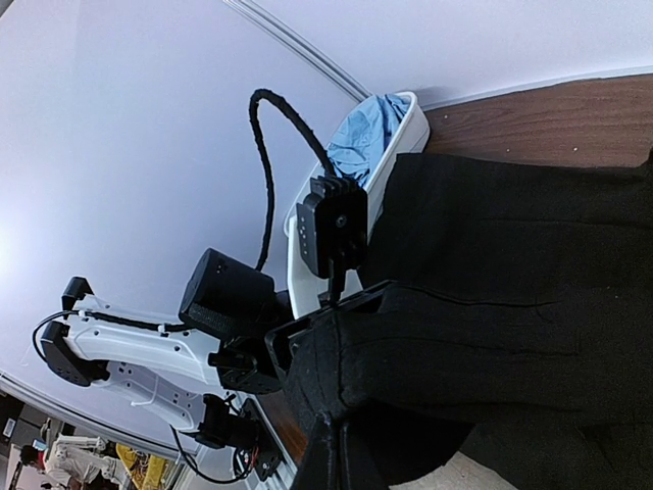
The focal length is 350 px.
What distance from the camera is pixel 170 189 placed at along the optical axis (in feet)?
2.15

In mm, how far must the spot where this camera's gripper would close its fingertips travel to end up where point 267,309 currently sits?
178

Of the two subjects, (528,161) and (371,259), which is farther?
(371,259)

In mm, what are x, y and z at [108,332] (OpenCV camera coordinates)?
(-226, 91, 293)

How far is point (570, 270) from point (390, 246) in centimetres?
28.8

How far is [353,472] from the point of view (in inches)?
2.40

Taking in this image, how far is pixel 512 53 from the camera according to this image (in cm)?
44.7

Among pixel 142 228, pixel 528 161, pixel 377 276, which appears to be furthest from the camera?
pixel 142 228

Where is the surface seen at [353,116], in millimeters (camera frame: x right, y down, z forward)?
(47, -269, 707)

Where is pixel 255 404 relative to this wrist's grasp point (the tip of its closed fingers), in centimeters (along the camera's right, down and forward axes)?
(-15.4, 26.9, 53.9)

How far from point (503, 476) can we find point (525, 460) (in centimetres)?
2.7

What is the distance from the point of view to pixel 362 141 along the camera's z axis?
2.345 ft

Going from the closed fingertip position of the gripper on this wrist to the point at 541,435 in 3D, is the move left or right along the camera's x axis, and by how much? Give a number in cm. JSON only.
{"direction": "right", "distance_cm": 17.9}

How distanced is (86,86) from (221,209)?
407 mm

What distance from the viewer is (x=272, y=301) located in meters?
0.27

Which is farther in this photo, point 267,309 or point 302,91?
point 302,91

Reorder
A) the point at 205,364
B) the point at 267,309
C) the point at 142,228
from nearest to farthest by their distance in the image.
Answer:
the point at 267,309
the point at 205,364
the point at 142,228

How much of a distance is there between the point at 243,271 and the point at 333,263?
9.5cm

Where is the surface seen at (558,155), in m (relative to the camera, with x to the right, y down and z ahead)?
(0.291, -0.112, 0.369)

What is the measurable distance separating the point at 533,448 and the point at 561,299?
0.14m

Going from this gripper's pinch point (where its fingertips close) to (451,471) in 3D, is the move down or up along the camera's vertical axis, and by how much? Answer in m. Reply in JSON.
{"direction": "down", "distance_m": 0.180}

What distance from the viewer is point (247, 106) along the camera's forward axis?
27.88 inches

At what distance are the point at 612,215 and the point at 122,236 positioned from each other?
31.17 inches

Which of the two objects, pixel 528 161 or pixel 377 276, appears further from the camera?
pixel 377 276

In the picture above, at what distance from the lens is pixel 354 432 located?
0.08m

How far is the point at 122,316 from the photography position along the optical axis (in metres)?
0.31

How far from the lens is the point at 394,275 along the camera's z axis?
0.50m
